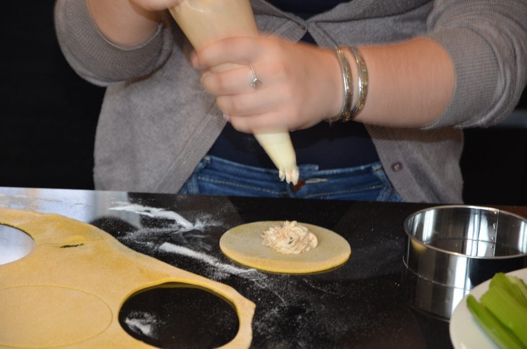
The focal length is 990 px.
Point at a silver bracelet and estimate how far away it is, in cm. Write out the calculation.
Position in the image: (347, 88)
Edges: (344, 48), (344, 122)
Size in the image = 122 - 48 = 74 px
Real size: about 6.1 cm
Depth = focal length * real size / size in the image = 990 * 6.1 / 74 = 81.6 cm
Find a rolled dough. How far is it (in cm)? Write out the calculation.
Position in the image: (277, 261)
Edges: (220, 244), (349, 255)
Size in the image = sqrt((349 - 220)^2 + (255 - 244)^2) = 129 px
Real size: about 10.7 cm
Depth = focal length * real size / size in the image = 990 * 10.7 / 129 = 82.1 cm
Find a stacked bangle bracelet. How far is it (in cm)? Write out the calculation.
Position in the image: (349, 85)
Edges: (348, 121), (354, 47)
Size in the image = sqrt((354 - 348)^2 + (121 - 47)^2) = 74 px
Real size: about 6.1 cm
Depth = focal length * real size / size in the image = 990 * 6.1 / 74 = 81.6 cm
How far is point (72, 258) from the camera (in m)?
0.79
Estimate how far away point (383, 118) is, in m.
0.86
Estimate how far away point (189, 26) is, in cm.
78.1
